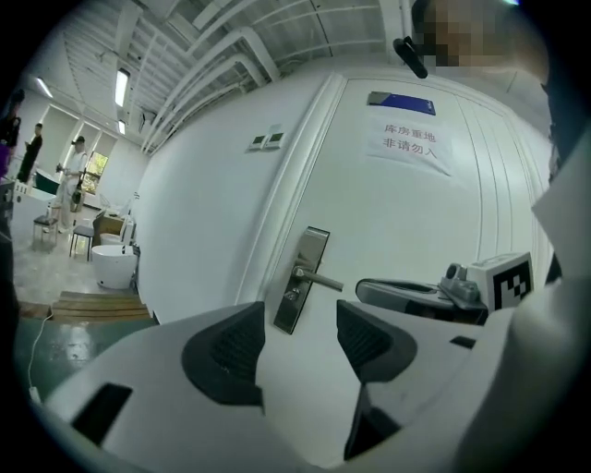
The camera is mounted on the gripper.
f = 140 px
d(the lock plate seen at (299, 282), the paper sign seen at (410, 148)): 55 centimetres
pixel (360, 334)–pixel (268, 273) distance: 40 centimetres
farther object (the paper sign seen at (410, 148) | pixel (360, 334)): The paper sign seen at (410, 148)
nearest pick (pixel (268, 273), pixel (329, 336)): Pixel (329, 336)
the lock plate seen at (299, 282) depth estimate: 39 centimetres
spatial distance pixel (283, 272) to pixel (241, 119): 102 centimetres
pixel (283, 272) camera range: 42 centimetres
pixel (241, 119) distance to camera: 76 centimetres
